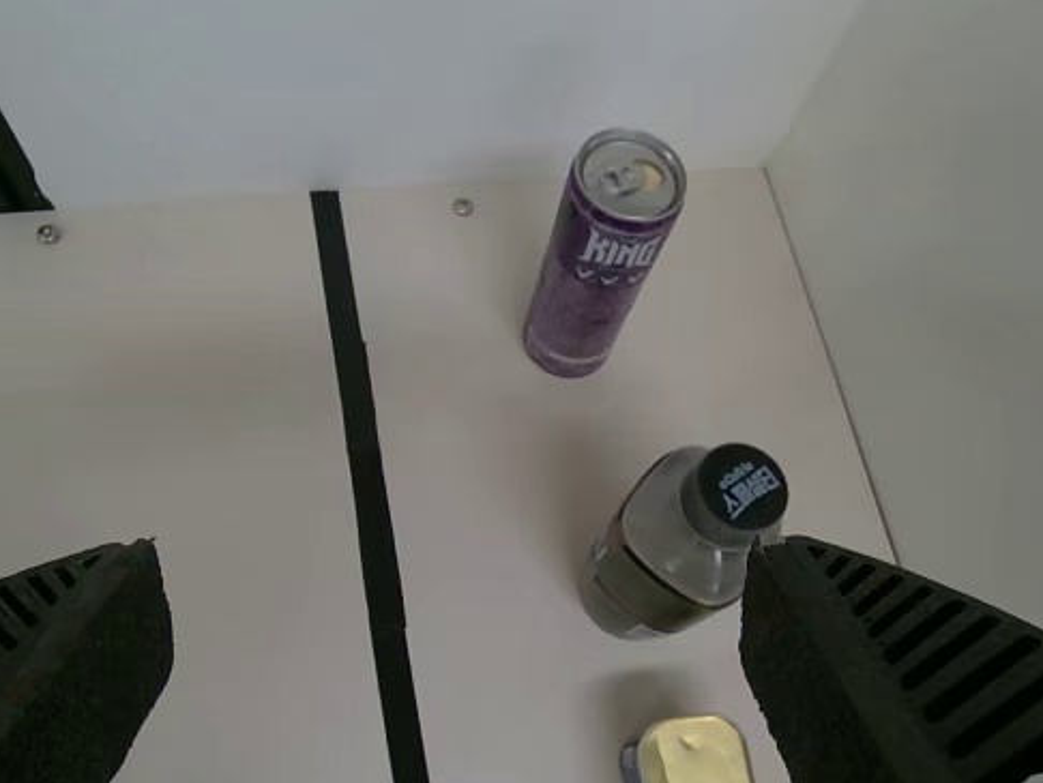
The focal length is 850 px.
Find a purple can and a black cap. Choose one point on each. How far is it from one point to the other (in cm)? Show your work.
Purple can: at (627, 179), depth ≈ 39.5 cm
Black cap: at (737, 488), depth ≈ 33.2 cm
Difference in the image plane ≈ 15.1 cm
Depth difference = 39.5 - 33.2 = 6.3 cm
Total distance = sqrt(difference in the image plane^2 + depth difference^2) = sqrt(15.1^2 + 6.3^2) = 16.4 cm
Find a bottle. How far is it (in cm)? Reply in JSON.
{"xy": [670, 563], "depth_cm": 36.0}
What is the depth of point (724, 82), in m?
0.53
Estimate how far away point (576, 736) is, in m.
0.45
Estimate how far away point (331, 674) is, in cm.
44.6
